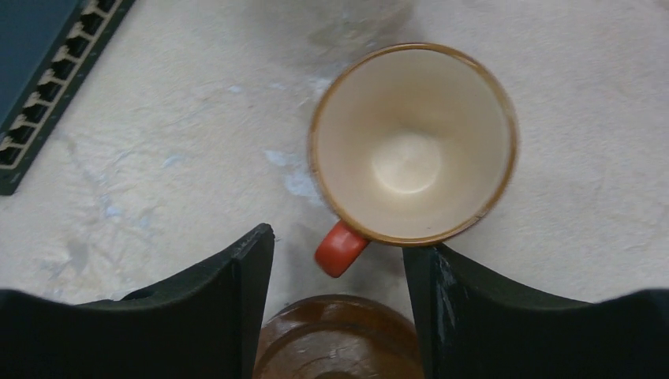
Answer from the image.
Sideways move to line up with the small brown cup located at (412, 142), please.
Answer: Right: 2.4 centimetres
From the wrist camera view, how far is the brown saucer located at (340, 343) from the fingertips?
Answer: 5.4 centimetres
